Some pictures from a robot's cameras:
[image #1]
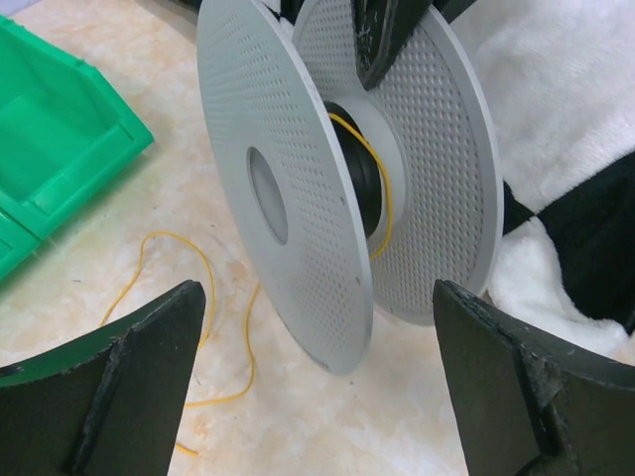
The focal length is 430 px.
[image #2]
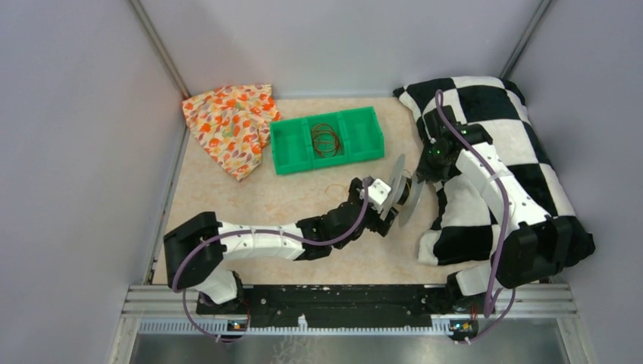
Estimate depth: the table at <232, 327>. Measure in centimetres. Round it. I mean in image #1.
31 centimetres
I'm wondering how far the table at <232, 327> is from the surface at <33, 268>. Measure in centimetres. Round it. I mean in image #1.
17 centimetres
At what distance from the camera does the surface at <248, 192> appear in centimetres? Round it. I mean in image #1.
24 centimetres
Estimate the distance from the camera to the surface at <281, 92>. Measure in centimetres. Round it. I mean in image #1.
16 centimetres
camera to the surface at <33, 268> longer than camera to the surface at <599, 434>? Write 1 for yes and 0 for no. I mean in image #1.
1
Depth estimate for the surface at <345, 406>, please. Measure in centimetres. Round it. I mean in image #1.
29 centimetres
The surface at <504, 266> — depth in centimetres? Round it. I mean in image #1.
30 centimetres
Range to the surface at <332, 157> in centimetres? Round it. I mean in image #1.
14 centimetres
